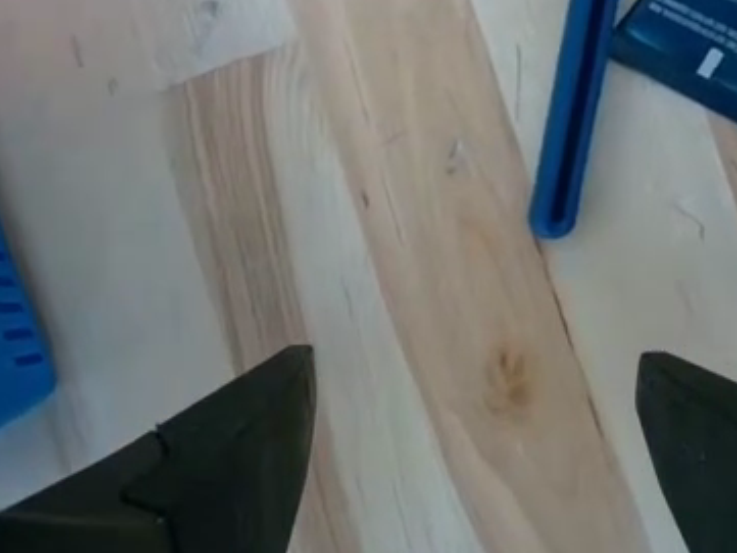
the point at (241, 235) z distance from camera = 179 millimeters
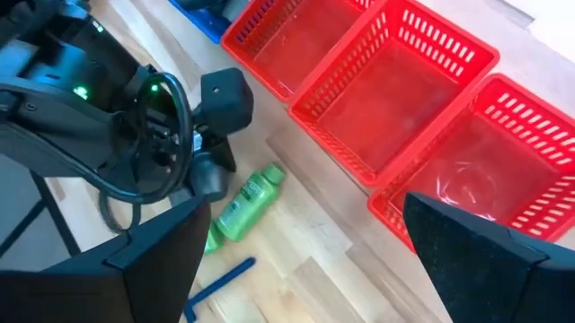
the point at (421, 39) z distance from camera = 286 millimeters
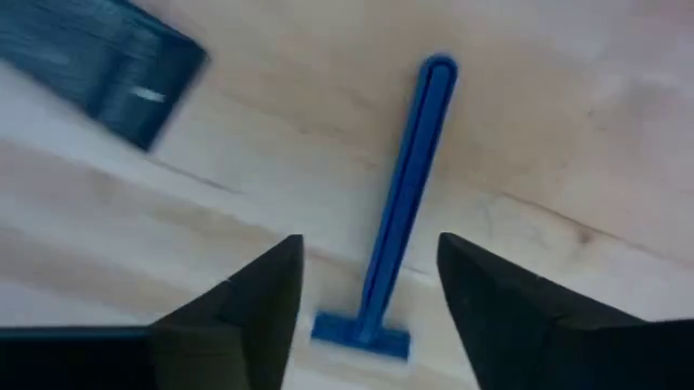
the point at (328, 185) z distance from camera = 123 millimeters
